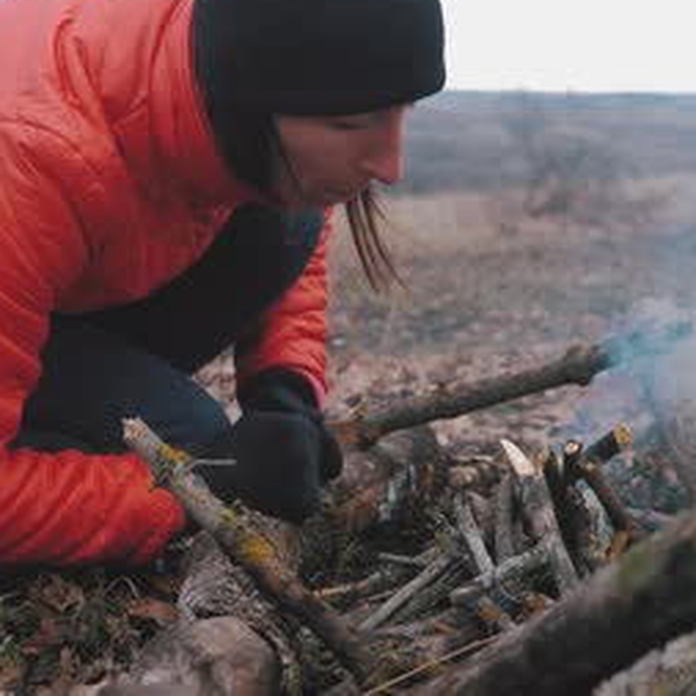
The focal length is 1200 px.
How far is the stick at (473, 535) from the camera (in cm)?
247.1
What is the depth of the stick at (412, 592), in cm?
239.1
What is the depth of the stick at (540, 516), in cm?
246.9
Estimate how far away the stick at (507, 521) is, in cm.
254.9
